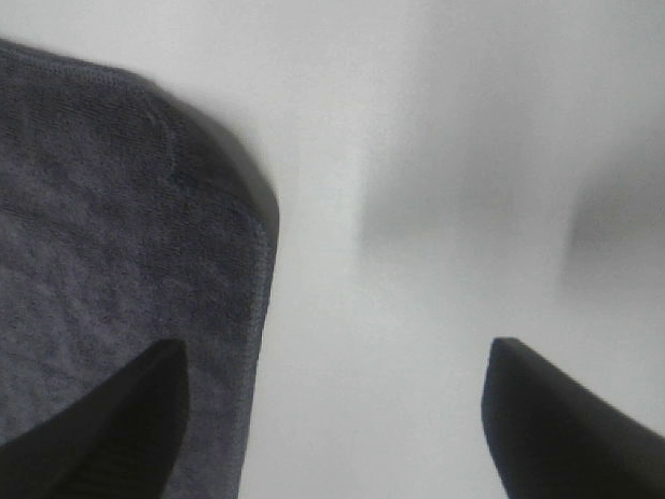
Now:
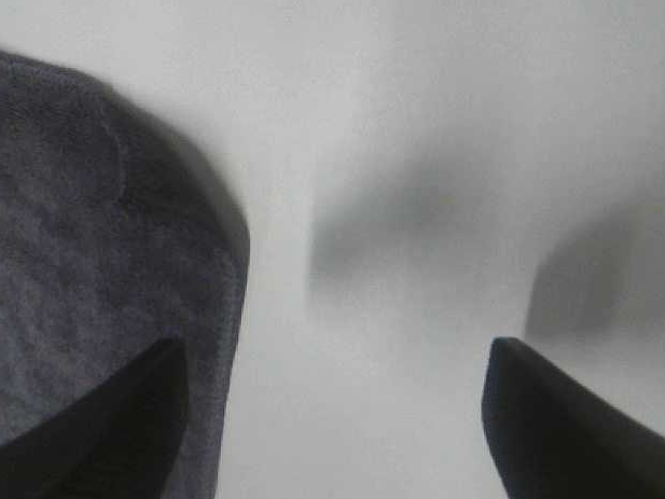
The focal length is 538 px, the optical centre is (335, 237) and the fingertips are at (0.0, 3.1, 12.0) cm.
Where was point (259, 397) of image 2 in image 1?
[288, 355]
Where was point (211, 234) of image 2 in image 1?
[247, 207]
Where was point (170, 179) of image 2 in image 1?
[212, 159]
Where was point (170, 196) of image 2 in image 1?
[213, 173]
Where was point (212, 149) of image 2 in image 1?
[246, 135]
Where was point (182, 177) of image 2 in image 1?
[221, 158]
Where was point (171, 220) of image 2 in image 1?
[215, 193]
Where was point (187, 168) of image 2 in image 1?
[224, 152]
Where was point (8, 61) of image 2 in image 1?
[61, 63]
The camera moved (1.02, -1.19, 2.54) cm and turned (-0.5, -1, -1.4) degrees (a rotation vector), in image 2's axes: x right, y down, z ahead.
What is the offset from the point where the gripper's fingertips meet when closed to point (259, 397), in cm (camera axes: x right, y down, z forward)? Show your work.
Same point in image 1: (288, 355)
Lens distortion: small
Without the rotation = (288, 355) rotated by (0.5, 1, 1.4) degrees = (295, 349)
Shift in y = 349 − 397 = -48 px
Pixels from centre = 349 − 237 = 112 px
Depth = (focal length × move down − pixels from centre × move ahead) / shift = (538 × (-1.19) − 112 × 2.54) / (-48) = (-640.22 − 284.48) / (-48) = -924.7 / (-48) = 19.3 cm
Right of the camera = (x − centre x) × depth / focal length = (259 − 335) × 19.3 / 538 = -2.7 cm
Down from the camera = (y − centre y) × depth / focal length = (397 − 237) × 19.3 / 538 = 5.7 cm
Offset = (right, down, depth) − fingertips = (-2.7, 5.7, 19.3) − (0.0, 3.1, 12.0) = (-2.7, 2.6, 7.3) cm
Between the fingers? no
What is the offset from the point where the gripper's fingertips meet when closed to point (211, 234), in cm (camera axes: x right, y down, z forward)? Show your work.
Same point in image 1: (247, 207)
Lens distortion: small
Without the rotation = (247, 207) rotated by (0.5, 1, 1.4) degrees = (257, 200)
Shift in x = 257 − 211 = 46 px
Pixels from centre = 257 − 335 = -78 px
Depth = (focal length × move right − pixels from centre × move ahead) / shift = (538 × 1.02 − (-78) × 2.54) / 46 = (548.76 − (-198.12)) / 46 = 746.88 / 46 = 16.2 cm
Right of the camera = (x − centre x) × depth / focal length = (211 − 335) × 16.2 / 538 = -3.7 cm
Down from the camera = (y − centre y) × depth / focal length = (234 − 237) × 16.2 / 538 = -0.1 cm
Offset = (right, down, depth) − fingertips = (-3.7, -0.1, 16.2) − (0.0, 3.1, 12.0) = (-3.7, -3.2, 4.2) cm
Between the fingers? no
